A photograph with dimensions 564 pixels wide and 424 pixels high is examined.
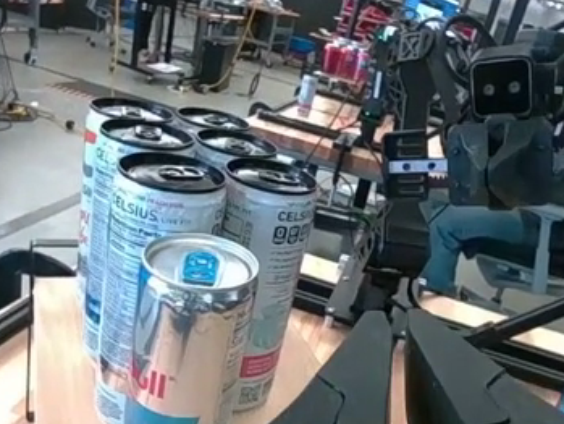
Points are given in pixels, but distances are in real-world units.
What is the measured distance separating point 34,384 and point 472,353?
1.094 ft

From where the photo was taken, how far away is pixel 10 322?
0.600 meters

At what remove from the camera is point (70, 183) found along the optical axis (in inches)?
130.72

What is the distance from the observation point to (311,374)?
1.298ft

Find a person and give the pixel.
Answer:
(475, 230)

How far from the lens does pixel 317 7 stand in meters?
5.215

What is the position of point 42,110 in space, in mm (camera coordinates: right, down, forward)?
(-1894, -801, 4500)

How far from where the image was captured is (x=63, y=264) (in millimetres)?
673

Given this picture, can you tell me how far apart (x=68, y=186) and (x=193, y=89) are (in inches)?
100.42

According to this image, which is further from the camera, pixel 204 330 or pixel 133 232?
pixel 133 232

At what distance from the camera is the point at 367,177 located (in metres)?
1.712

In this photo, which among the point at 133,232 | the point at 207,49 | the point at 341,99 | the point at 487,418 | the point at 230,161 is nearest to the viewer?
the point at 487,418

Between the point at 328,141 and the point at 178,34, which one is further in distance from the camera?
the point at 178,34

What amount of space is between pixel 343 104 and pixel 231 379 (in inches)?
78.35

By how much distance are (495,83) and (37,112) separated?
4.605 m

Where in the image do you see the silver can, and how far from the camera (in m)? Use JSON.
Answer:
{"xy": [194, 340], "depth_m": 0.230}

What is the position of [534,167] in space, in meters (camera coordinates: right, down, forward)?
(0.177, -0.032, 0.351)

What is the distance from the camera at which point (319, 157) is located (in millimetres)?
1783

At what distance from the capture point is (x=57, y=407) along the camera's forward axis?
1.068ft
